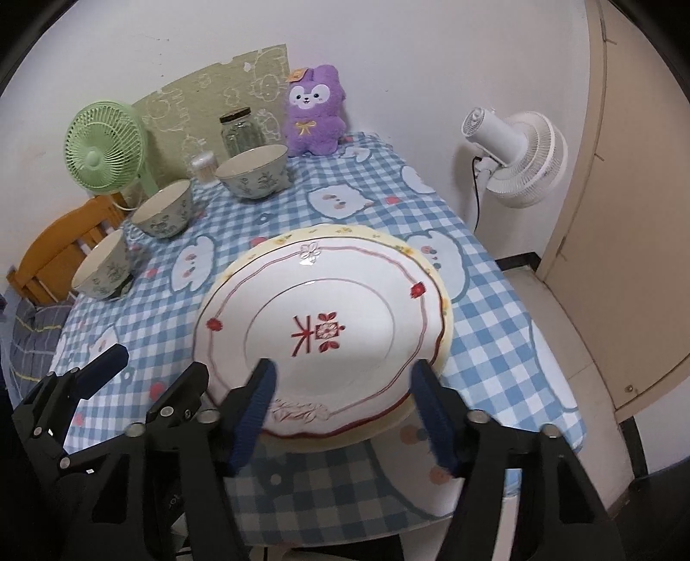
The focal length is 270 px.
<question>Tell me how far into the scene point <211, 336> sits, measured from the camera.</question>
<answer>~19 cm</answer>
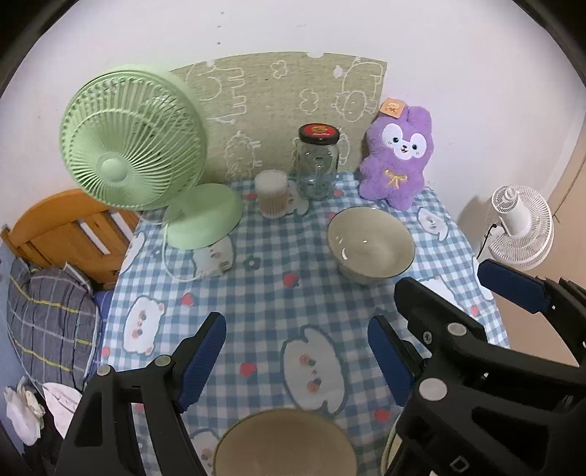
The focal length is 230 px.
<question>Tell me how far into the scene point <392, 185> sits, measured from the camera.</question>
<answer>~39 cm</answer>
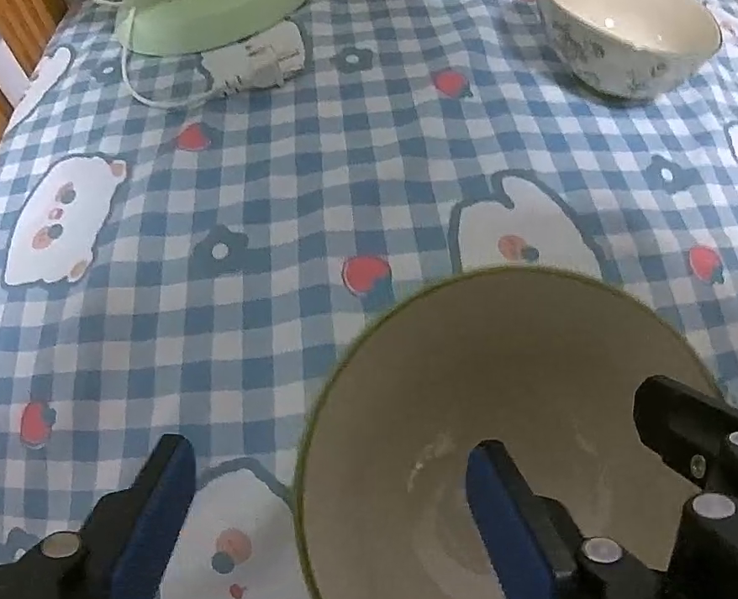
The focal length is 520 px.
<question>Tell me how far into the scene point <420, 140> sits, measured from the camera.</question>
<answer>~28 cm</answer>
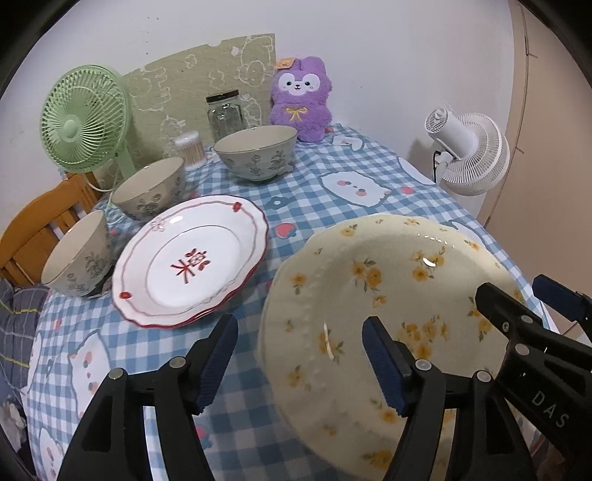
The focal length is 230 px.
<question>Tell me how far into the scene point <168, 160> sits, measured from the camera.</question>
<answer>~29 cm</answer>
